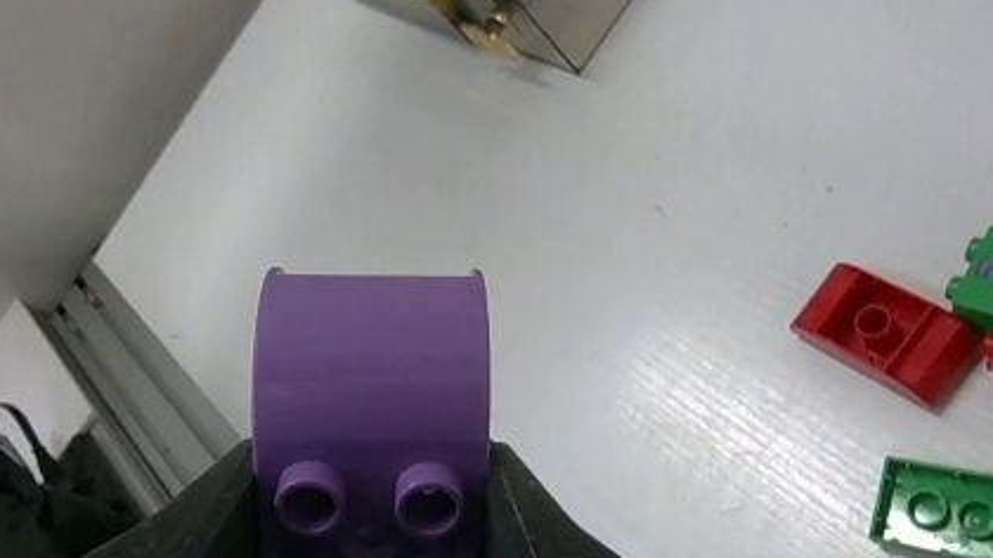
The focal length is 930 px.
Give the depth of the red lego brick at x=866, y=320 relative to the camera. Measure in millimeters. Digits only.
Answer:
352
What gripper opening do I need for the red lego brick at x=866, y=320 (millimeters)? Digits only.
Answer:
35
